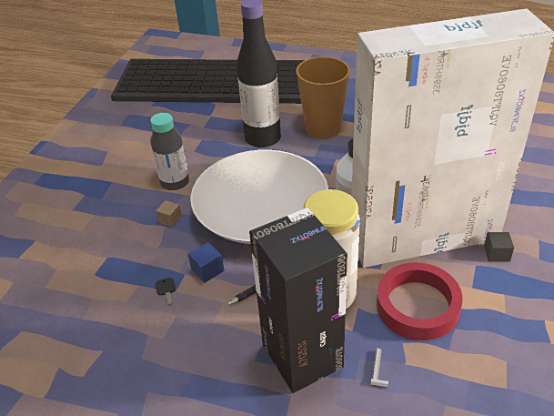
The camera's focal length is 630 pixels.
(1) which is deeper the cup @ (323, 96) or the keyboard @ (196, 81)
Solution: The keyboard.
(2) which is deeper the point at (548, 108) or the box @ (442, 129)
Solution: The point at (548, 108).
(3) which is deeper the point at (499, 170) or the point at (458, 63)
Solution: The point at (499, 170).
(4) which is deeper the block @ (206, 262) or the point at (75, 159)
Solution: The point at (75, 159).
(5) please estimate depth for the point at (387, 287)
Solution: 0.756 m.
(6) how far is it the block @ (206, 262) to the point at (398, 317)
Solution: 0.248 m.
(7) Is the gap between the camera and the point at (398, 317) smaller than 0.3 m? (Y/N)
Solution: N.
